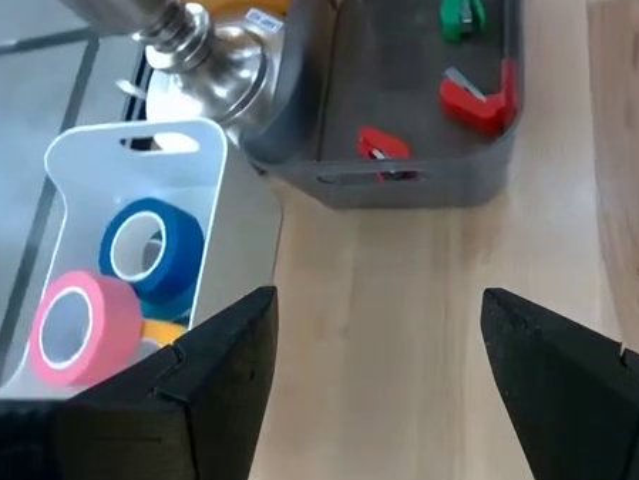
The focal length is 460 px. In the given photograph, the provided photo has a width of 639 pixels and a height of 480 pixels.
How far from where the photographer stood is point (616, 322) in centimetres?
22.0

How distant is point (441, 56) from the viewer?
0.991ft

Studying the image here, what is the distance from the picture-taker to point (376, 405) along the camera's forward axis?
0.25 meters

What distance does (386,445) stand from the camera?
0.807 ft

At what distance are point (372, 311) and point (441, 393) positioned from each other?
0.06 metres

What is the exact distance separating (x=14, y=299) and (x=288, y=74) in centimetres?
170.1

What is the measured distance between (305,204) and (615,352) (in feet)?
0.82

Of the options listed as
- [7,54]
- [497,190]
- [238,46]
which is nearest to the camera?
[497,190]

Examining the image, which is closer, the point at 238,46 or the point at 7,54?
the point at 238,46

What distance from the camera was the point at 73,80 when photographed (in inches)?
74.08

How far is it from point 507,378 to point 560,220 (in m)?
0.18

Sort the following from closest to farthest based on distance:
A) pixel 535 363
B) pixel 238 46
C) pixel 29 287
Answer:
pixel 535 363 < pixel 238 46 < pixel 29 287

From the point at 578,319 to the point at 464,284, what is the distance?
0.06 meters

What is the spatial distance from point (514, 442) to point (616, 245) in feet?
0.37

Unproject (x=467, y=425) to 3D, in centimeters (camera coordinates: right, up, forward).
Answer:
(7.6, -9.5, 23.3)

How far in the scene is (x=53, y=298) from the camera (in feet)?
0.87

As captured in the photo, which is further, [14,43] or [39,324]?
[14,43]

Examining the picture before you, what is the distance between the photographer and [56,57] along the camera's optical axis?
1.98 m

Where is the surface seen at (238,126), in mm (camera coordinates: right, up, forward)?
(-52, 74, 303)

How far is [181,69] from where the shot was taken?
28.5 centimetres

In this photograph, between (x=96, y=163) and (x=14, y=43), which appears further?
(x=14, y=43)

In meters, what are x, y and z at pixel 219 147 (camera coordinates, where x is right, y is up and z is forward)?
(-0.058, 0.054, 0.272)

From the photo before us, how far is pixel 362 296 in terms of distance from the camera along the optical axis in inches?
10.87
